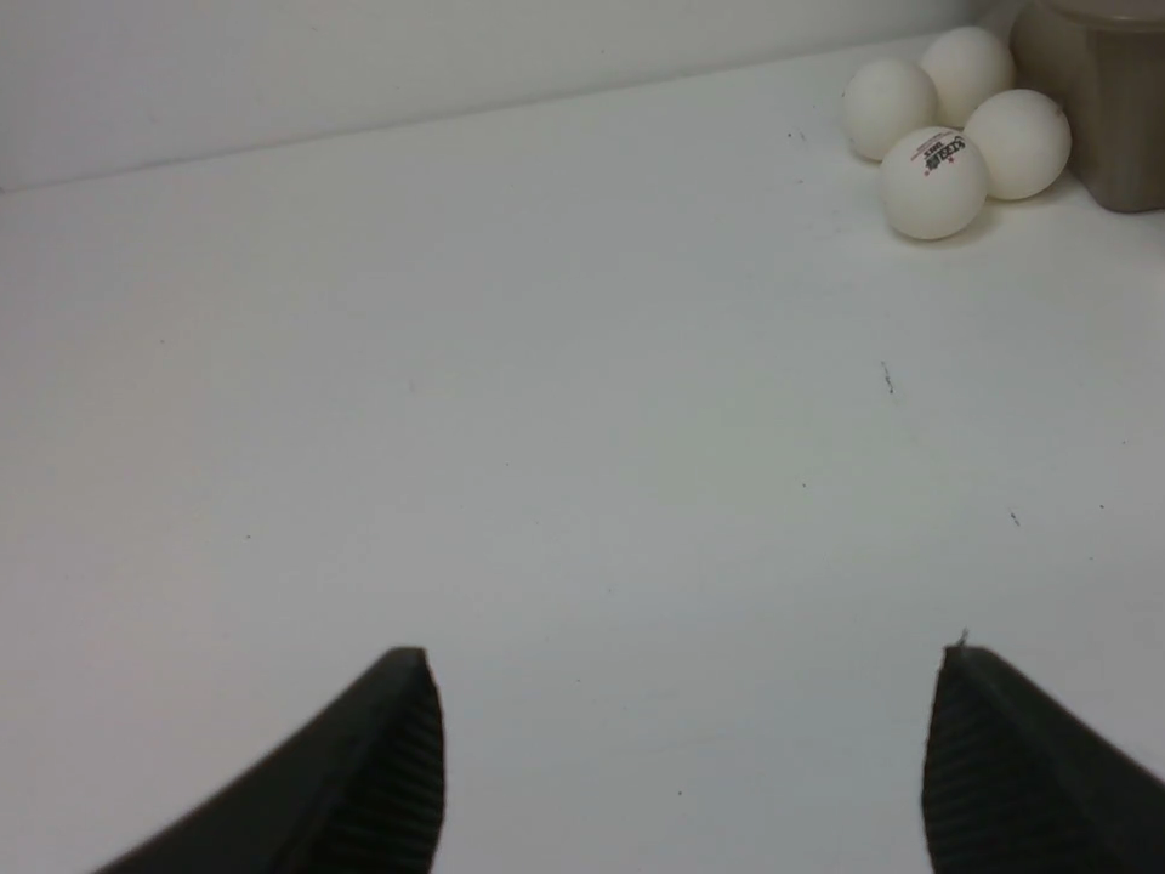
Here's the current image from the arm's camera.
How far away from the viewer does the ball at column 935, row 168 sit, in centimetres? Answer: About 39.2 centimetres.
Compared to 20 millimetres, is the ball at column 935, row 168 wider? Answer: Yep.
